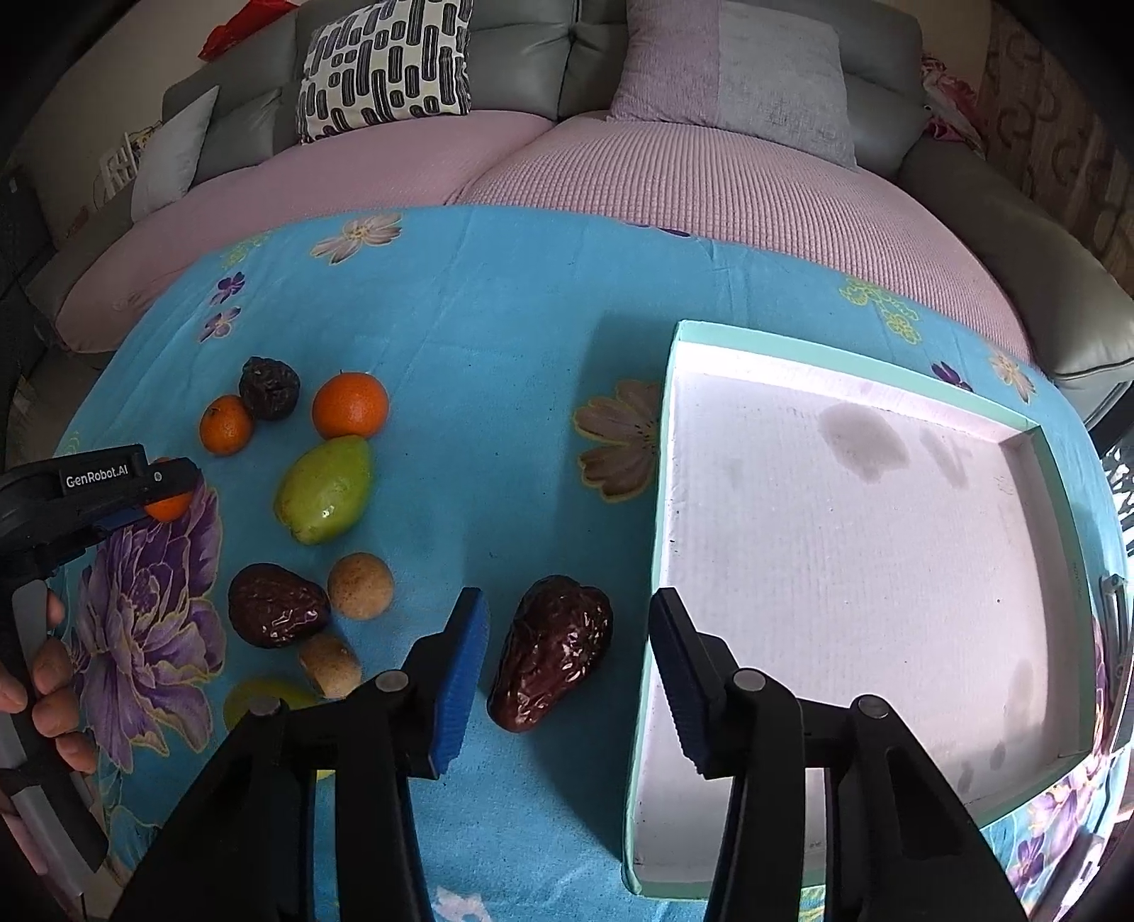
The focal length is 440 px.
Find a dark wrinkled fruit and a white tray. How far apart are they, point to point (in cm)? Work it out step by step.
Dark wrinkled fruit: pixel (560, 628), depth ≈ 12.9 cm
White tray: pixel (864, 523), depth ≈ 16.9 cm
Gap across the image ≈ 14.4 cm
Depth gap = 16.9 − 12.9 = 4.0 cm
Total distance = √(gap across the image² + depth gap²) = √(14.4² + 4.0²) = 14.9 cm
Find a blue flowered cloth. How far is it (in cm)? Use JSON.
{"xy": [517, 334], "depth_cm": 23.2}
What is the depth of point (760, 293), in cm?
25.2
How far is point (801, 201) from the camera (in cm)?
33.9
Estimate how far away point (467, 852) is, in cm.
11.1
